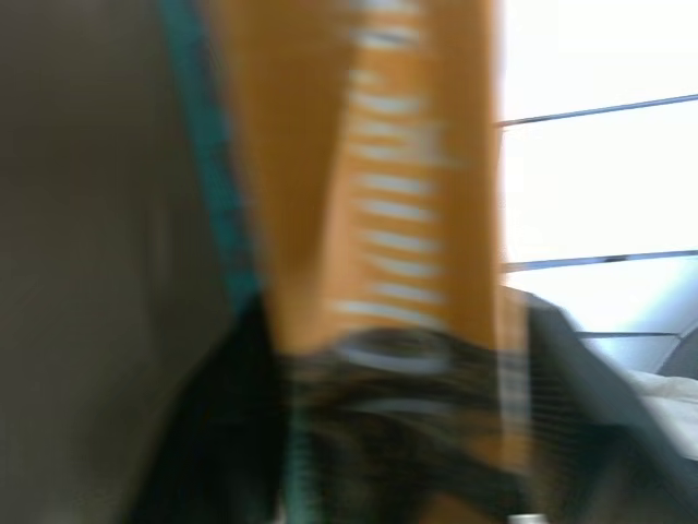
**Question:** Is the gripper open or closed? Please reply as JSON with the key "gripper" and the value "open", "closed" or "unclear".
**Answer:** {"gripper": "unclear"}

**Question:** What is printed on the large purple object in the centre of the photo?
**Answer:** It is orange, with blurred white lettering.

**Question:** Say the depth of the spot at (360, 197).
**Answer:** Roughly 65 mm.

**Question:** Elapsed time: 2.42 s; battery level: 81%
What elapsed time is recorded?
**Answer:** 2.42 s

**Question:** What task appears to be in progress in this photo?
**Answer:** Apparently handling a book or box.

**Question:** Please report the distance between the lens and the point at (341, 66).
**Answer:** Roughly 62 mm.

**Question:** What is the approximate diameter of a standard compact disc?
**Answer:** About 12 centimetres.

